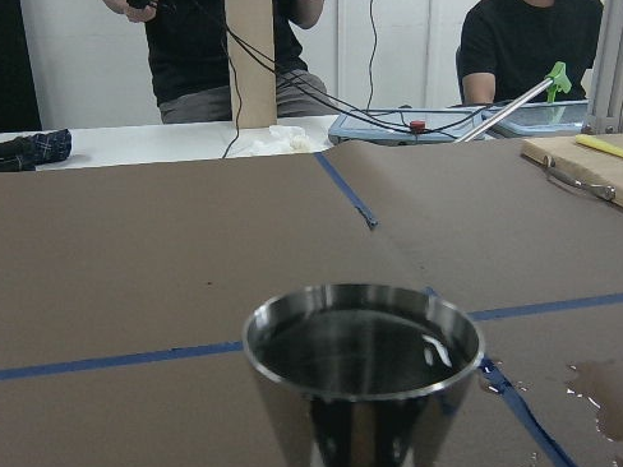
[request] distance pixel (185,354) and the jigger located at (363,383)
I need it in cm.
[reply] roughly 22.0 cm
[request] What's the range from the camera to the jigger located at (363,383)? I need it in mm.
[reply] roughly 142 mm
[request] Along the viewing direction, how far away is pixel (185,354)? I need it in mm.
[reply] roughly 342 mm
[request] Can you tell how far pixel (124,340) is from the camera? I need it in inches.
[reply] roughly 14.0 in
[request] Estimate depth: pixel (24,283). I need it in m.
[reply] roughly 0.425 m
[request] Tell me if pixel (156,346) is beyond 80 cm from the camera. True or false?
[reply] false
